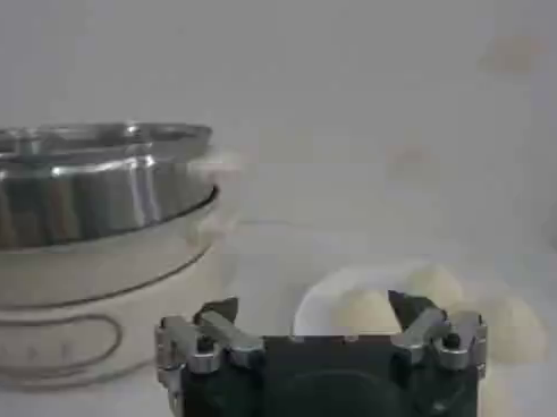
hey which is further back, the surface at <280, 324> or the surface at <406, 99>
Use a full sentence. Between the surface at <280, 324> and the surface at <406, 99>, the more distant from the lens is the surface at <406, 99>.
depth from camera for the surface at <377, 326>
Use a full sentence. The surface at <377, 326> appears at a camera distance of 409 mm.
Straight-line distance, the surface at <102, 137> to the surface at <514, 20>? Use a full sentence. The distance from the surface at <102, 137> to the surface at <514, 20> is 655 mm.
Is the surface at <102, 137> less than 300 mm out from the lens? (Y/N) N
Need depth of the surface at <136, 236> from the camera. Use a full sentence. From where the picture was taken, the surface at <136, 236> is about 332 mm away.
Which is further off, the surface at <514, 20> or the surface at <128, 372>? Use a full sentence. Between the surface at <514, 20> and the surface at <128, 372>, the greater distance from the camera belongs to the surface at <514, 20>.
